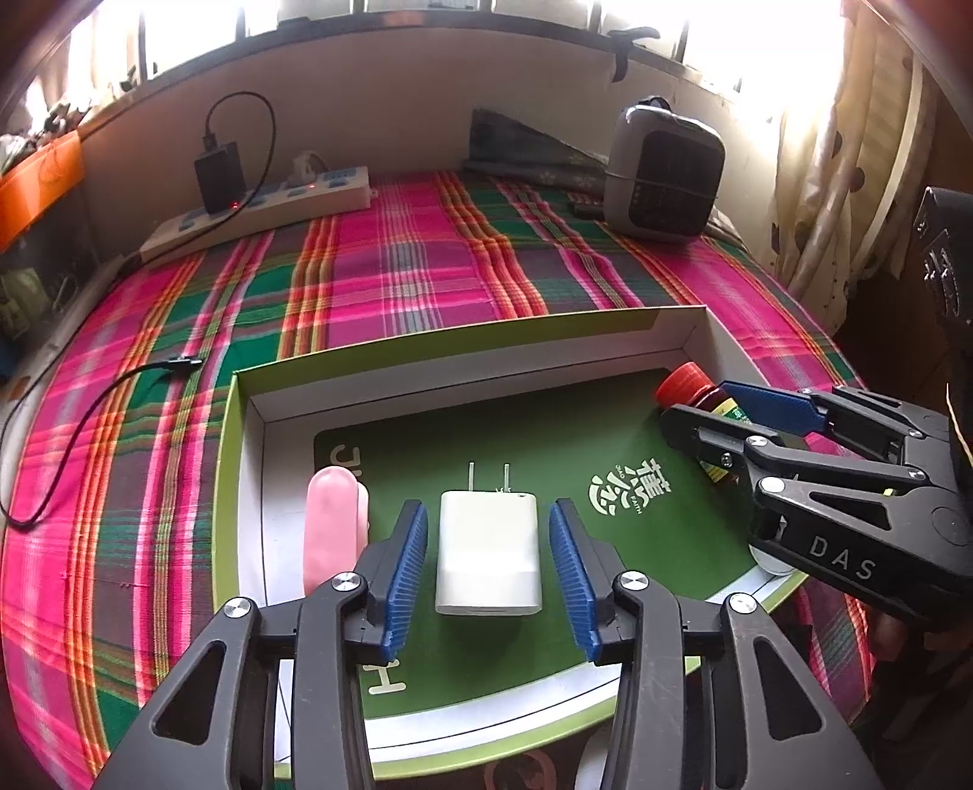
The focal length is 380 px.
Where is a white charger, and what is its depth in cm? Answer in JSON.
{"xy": [488, 572], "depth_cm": 10.6}
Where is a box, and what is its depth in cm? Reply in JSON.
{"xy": [467, 695], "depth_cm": 9.7}
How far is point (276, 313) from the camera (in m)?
0.202
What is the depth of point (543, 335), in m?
0.164
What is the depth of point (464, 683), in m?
0.099
